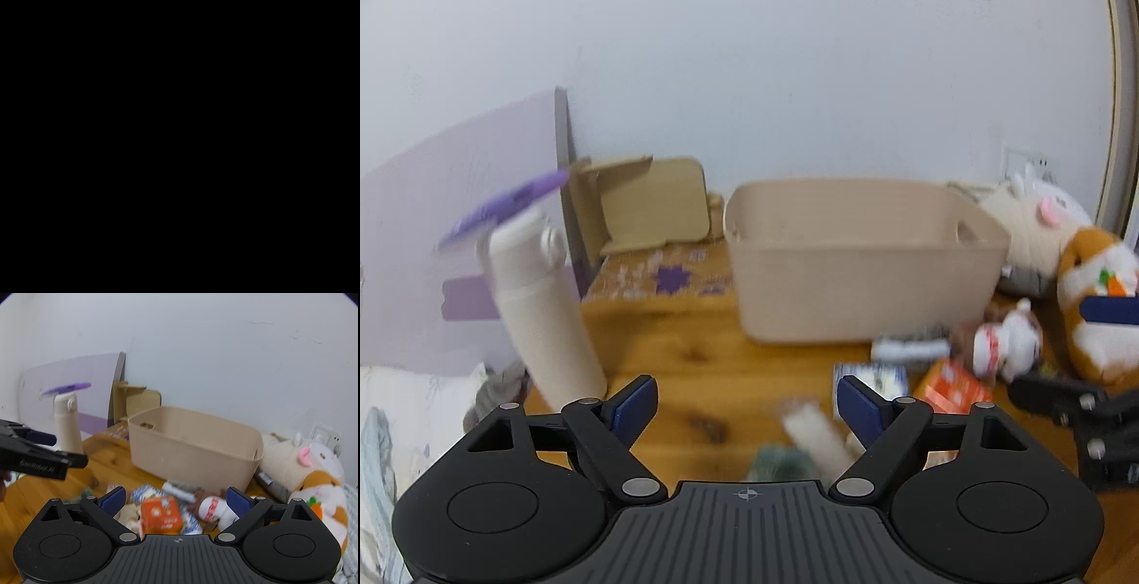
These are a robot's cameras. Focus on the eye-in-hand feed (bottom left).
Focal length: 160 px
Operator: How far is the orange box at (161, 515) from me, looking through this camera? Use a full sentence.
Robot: The range from the camera to the orange box at (161, 515) is 22.3 centimeters.
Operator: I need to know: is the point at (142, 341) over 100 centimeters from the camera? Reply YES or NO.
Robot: NO
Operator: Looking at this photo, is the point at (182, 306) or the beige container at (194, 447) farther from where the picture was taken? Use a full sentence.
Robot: Of the point at (182, 306) and the beige container at (194, 447), the more remote from the camera is the point at (182, 306).
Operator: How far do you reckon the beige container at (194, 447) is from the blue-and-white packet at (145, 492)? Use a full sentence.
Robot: The 3D distance between the beige container at (194, 447) and the blue-and-white packet at (145, 492) comes to 12.6 centimeters.
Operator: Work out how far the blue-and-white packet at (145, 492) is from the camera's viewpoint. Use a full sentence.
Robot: Looking through the camera, the blue-and-white packet at (145, 492) is about 30.9 centimeters away.
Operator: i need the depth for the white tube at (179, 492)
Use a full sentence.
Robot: Along the camera's viewing axis, the white tube at (179, 492) is 29.8 centimeters out.
